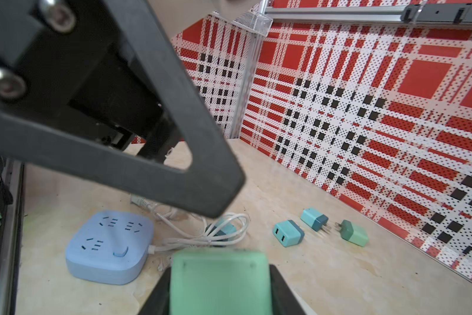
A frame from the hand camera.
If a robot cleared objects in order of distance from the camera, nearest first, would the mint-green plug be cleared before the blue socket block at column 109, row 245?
Yes
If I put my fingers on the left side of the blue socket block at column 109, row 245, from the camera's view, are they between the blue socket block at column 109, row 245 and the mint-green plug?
No
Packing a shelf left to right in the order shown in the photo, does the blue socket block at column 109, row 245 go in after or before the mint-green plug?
Before
